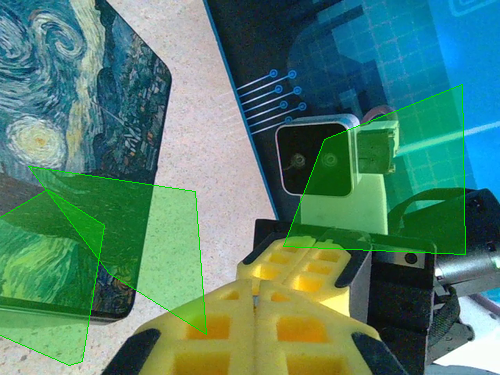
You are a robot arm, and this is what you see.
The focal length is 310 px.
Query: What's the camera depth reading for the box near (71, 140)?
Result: It's roughly 19.0 cm from the lens.
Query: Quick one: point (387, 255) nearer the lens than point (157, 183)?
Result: yes
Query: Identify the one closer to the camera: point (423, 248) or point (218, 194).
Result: The nearer one is point (423, 248).
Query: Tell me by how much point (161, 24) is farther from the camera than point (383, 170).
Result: Approximately 32.5 cm.
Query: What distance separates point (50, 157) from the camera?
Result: It's about 17.5 cm away.
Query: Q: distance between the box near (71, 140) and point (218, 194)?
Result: They're about 32.6 cm apart.
